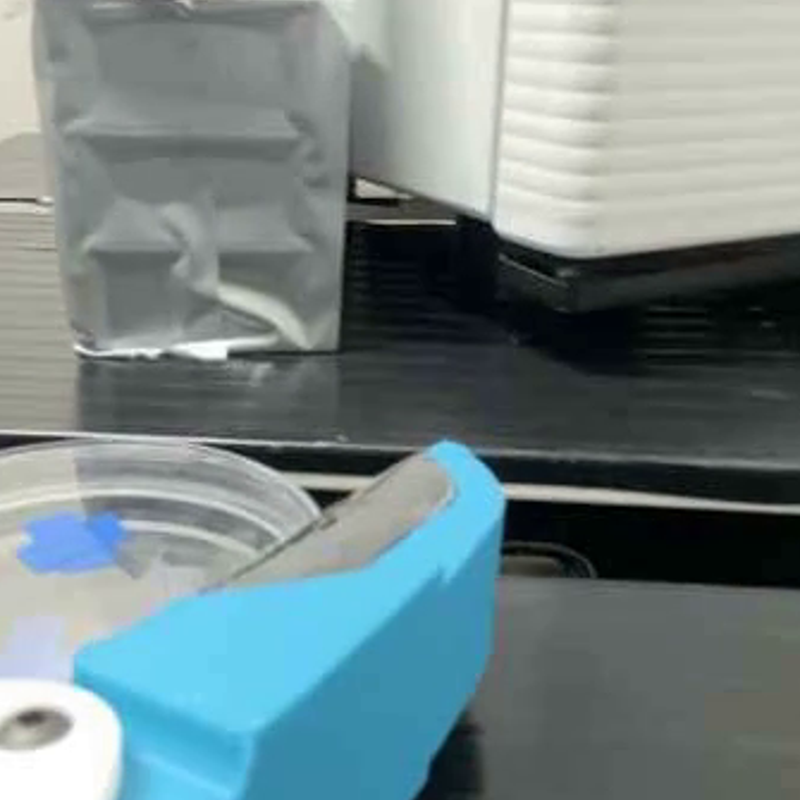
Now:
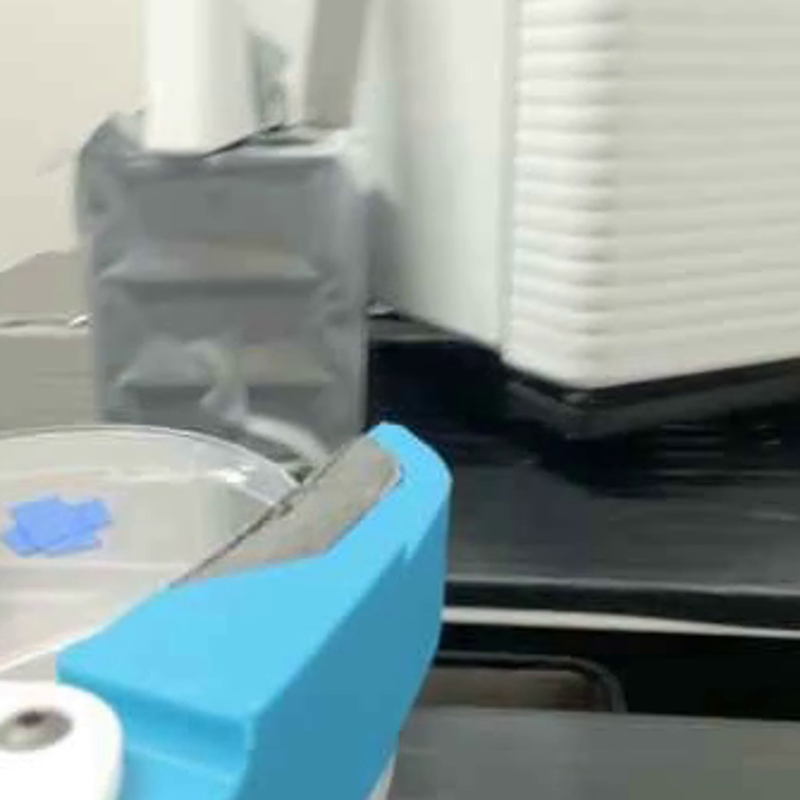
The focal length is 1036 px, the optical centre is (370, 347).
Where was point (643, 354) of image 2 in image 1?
[640, 224]
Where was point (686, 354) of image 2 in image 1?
[685, 225]
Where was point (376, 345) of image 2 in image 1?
[358, 225]
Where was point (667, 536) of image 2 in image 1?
[656, 412]
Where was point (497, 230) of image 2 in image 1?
[490, 90]
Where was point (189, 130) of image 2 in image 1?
out of view
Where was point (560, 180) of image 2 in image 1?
[559, 31]
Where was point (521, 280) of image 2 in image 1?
[514, 144]
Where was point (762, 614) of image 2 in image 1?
[753, 489]
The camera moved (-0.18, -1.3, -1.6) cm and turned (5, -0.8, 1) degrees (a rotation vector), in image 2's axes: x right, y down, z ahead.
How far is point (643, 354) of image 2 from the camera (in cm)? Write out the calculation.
Match in image 1: (640, 224)
Lens distortion: small
Corrected for the turn = (640, 224) rotated by (-5, 0.8, -1) degrees = (652, 310)
Disparity in y = 310 - 354 = -44 px
Pixels from centre = 310 - 347 = -37 px
Depth = (focal length * move down - pixels from centre * move ahead) / disparity = (1036 * (-1.3) - (-37) * (-1.6)) / (-44) = (-1346.8 - 59.2) / (-44) = -1406 / (-44) = 32.0 cm
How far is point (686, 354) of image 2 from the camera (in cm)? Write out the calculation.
Match in image 1: (685, 225)
Lens distortion: small
Corrected for the turn = (685, 225) rotated by (-5, 0.8, -1) degrees = (697, 310)
Disparity in y = 310 - 354 = -44 px
Pixels from centre = 310 - 347 = -37 px
Depth = (focal length * move down - pixels from centre * move ahead) / disparity = (1036 * (-1.3) - (-37) * (-1.6)) / (-44) = (-1346.8 - 59.2) / (-44) = -1406 / (-44) = 32.0 cm
